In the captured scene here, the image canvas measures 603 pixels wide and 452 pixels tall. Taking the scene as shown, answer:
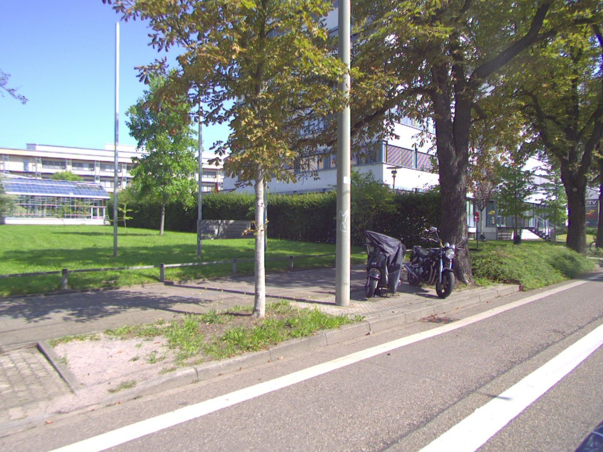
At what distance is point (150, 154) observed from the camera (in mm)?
25116

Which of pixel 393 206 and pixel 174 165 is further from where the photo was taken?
pixel 174 165

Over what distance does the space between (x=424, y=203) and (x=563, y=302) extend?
12.7 meters

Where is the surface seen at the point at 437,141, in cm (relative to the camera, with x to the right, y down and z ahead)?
(339, -203, 1059)

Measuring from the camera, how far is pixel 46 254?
13725 mm

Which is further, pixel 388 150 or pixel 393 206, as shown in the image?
pixel 388 150

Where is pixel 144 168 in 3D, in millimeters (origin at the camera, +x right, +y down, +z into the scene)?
(-9945, -3530, 25491)

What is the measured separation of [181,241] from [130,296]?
47.5 ft

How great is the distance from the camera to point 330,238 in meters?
25.2

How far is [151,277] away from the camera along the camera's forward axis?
9.44 m

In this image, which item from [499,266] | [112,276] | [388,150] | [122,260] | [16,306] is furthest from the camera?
[388,150]

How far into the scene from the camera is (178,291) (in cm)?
841

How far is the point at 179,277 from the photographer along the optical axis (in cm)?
981

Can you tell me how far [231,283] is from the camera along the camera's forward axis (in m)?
9.52

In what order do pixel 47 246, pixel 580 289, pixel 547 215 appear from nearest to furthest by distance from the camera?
pixel 580 289
pixel 47 246
pixel 547 215

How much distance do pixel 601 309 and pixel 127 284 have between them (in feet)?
30.3

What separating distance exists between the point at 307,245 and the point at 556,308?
14.8 metres

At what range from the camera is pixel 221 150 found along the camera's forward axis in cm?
622

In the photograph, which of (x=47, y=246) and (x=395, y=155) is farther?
(x=395, y=155)

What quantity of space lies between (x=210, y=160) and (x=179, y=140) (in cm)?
2182

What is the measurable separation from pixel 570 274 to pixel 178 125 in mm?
13137

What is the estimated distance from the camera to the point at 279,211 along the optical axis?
28131mm

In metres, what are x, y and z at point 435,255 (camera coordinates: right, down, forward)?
(2.93, 0.63, 9.32)
